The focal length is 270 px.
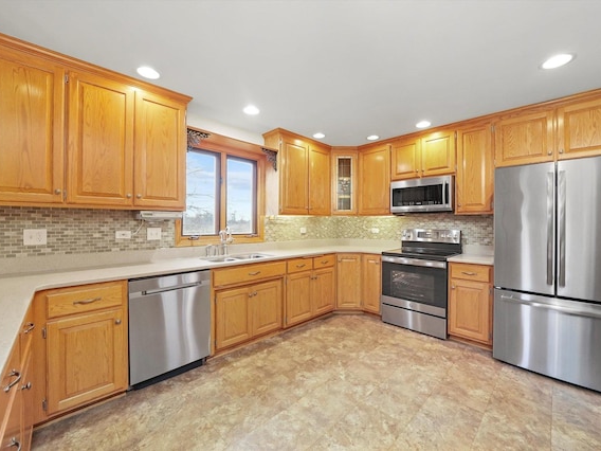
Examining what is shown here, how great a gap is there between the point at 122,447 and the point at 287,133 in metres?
3.18

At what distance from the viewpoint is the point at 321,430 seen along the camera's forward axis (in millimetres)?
1666

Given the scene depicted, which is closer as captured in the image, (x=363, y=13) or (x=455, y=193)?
(x=363, y=13)

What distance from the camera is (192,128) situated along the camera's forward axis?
2749mm

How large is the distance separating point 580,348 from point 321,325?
2330 millimetres

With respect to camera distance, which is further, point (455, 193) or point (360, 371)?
point (455, 193)

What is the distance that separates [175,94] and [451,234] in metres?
3.36

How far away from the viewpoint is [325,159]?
3991 mm

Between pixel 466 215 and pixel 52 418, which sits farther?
pixel 466 215

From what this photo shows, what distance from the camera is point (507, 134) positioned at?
106 inches

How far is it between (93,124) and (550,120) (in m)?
3.87

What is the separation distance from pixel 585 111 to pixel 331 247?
3044mm

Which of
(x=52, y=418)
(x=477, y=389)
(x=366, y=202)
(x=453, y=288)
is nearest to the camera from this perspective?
(x=52, y=418)

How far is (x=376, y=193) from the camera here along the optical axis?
380cm

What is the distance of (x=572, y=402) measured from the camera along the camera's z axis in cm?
189

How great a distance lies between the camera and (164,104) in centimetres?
239

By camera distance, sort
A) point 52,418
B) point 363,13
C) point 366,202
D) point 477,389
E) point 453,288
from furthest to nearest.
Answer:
point 366,202
point 453,288
point 477,389
point 52,418
point 363,13

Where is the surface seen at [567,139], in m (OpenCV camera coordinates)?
(2.40, -0.77, 2.37)

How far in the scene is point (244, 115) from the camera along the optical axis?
2.90m

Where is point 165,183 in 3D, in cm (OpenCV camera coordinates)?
(-117, -36, 241)

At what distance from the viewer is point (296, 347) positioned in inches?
108

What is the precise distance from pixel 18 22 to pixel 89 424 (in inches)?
95.6

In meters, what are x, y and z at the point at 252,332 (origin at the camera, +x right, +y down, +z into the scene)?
(-0.48, 1.09, 2.77)
